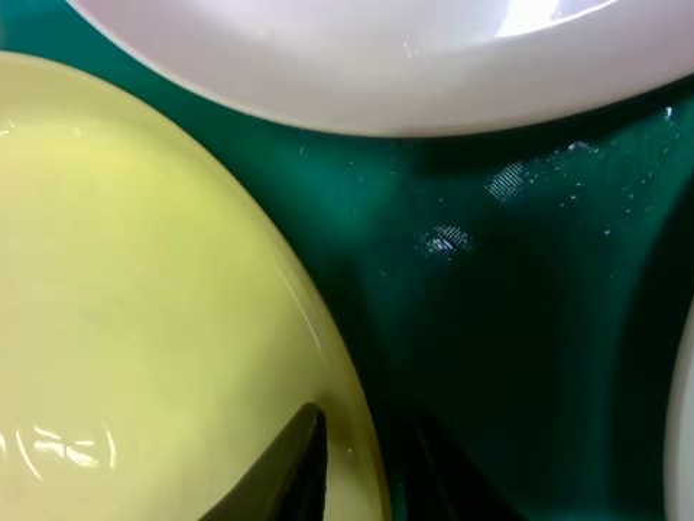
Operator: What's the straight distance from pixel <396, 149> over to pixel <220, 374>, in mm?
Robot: About 63 mm
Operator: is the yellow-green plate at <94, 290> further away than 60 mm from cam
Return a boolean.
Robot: True
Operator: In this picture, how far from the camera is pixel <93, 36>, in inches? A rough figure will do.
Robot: About 4 in
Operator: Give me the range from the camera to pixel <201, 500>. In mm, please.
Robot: About 111 mm
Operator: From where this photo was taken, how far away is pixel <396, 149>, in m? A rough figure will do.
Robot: About 0.09 m
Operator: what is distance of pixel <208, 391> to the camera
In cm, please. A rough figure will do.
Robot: About 11 cm
